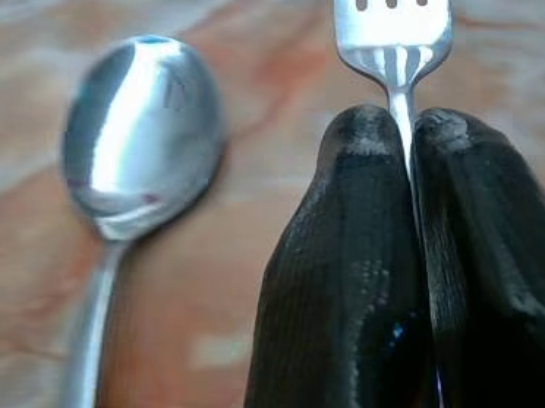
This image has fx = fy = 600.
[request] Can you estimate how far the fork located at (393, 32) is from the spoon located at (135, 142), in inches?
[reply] 3 inches
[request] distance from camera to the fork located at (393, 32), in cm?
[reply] 13 centimeters
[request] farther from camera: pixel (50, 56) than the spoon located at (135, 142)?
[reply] Yes
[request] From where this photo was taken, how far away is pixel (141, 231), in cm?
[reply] 14 centimeters
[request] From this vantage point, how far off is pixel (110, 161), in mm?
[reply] 146 millimeters
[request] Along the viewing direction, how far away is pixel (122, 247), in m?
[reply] 0.14 meters
